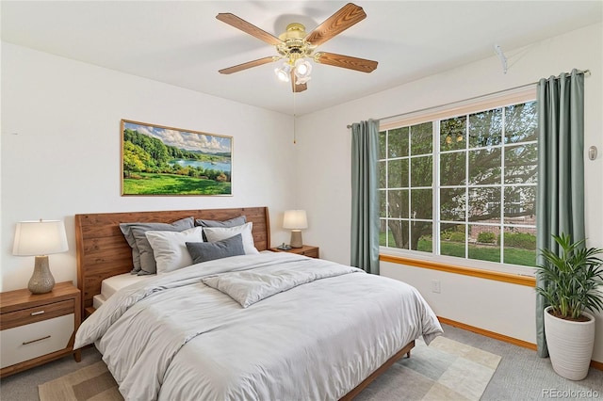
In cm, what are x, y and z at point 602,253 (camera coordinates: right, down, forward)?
(226, 40, 221)

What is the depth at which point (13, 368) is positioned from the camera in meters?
2.11

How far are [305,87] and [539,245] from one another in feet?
7.89

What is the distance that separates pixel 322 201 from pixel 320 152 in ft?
2.36

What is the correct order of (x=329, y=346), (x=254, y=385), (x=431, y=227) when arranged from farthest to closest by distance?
1. (x=431, y=227)
2. (x=329, y=346)
3. (x=254, y=385)

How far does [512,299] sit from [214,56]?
3.48m

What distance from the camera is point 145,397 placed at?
4.68 ft

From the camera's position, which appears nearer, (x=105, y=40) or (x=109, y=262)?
(x=105, y=40)

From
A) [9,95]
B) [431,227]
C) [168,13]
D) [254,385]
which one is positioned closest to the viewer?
[254,385]

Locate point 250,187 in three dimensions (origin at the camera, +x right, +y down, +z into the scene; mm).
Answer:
(-711, -176, 4062)

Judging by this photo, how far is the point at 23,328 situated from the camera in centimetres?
215

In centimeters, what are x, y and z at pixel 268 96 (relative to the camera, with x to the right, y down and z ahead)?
(-41, -131, 371)

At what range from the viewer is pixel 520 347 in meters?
2.58

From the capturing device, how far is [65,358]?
7.98 feet

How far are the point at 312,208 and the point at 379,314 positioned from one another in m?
2.60

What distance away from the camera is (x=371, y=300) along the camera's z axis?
6.57 ft

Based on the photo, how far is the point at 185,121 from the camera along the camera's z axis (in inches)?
135

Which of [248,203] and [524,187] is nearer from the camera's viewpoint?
[524,187]

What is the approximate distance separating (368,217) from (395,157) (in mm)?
819

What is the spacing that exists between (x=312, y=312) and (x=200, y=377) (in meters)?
0.72

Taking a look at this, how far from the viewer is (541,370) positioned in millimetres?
2244

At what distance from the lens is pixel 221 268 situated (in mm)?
2467
